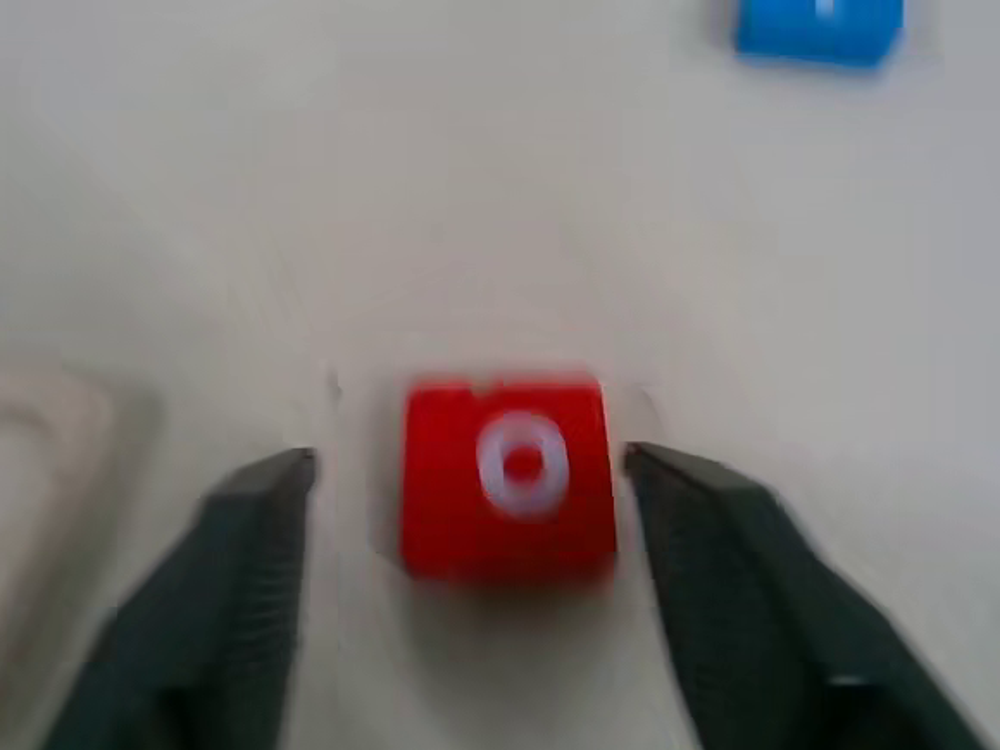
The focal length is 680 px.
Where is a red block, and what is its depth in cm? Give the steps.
Position in the image: (507, 481)
Opposite edges: (404, 481), (611, 481)
Apparent size = 611 - 404 = 207 px
Real size ≈ 3.4 cm
Depth = focal length · real size / apparent size = 680 · 3.4 / 207 = 11.2 cm
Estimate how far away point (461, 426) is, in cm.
11.6
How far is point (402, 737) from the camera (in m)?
0.108
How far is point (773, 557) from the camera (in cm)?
6.8
